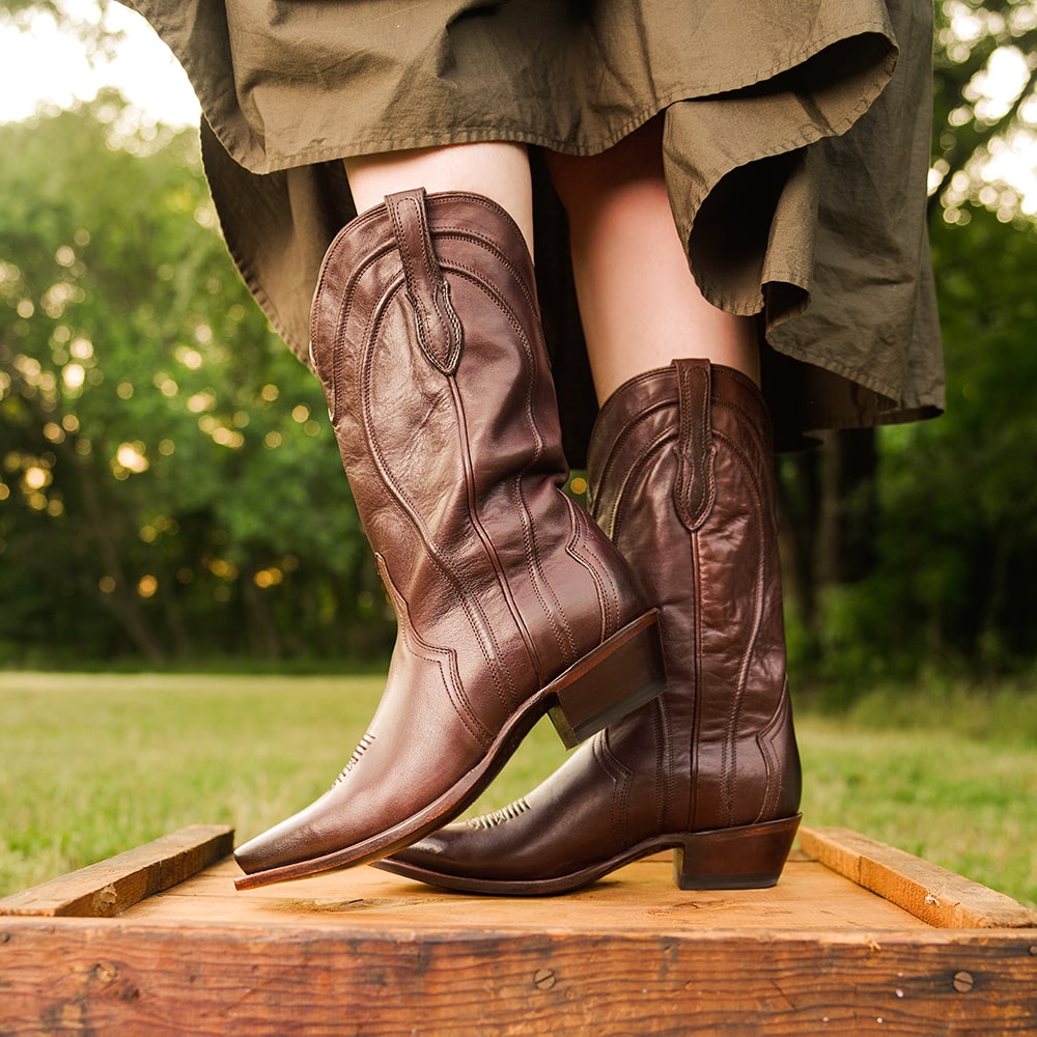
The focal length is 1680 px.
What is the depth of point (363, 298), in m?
1.020
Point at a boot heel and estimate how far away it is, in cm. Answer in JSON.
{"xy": [609, 681], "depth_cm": 101.5}
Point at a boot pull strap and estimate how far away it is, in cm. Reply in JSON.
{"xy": [425, 281], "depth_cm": 101.2}
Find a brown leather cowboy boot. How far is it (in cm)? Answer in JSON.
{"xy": [459, 527], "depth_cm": 100.1}
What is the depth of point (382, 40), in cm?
99.5
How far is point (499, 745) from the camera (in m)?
0.983
